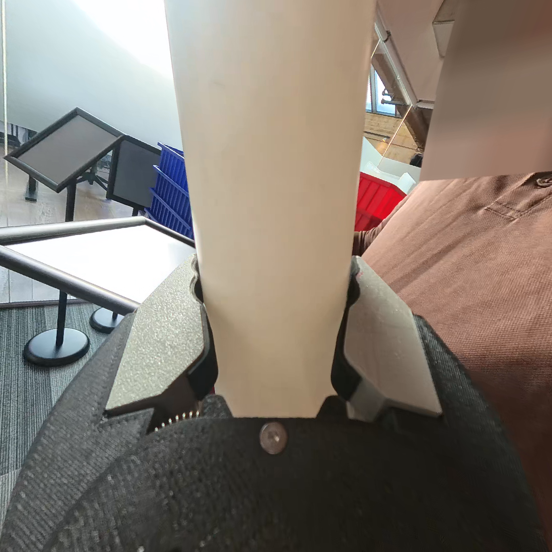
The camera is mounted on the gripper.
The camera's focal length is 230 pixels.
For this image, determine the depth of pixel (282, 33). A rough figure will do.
6cm
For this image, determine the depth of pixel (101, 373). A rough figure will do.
7cm
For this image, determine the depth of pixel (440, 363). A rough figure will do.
7cm
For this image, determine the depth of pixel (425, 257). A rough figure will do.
24cm
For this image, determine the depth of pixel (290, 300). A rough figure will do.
9cm
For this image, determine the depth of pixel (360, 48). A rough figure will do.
7cm
